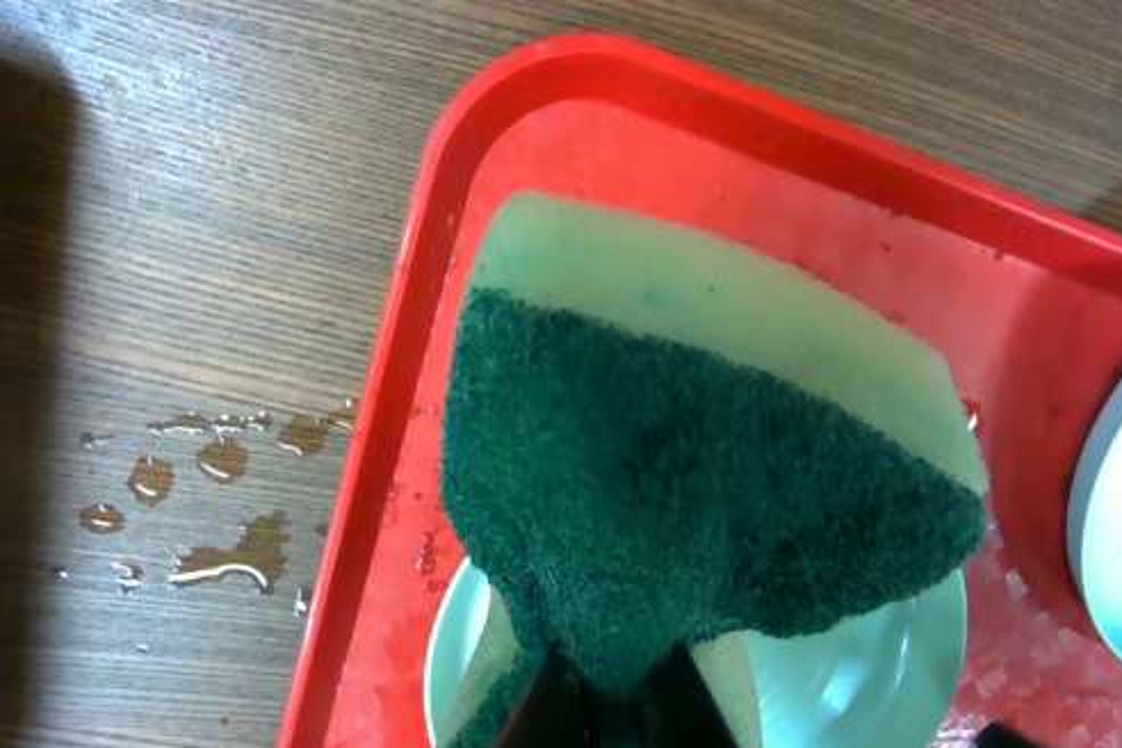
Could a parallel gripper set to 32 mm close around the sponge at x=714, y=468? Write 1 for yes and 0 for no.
0
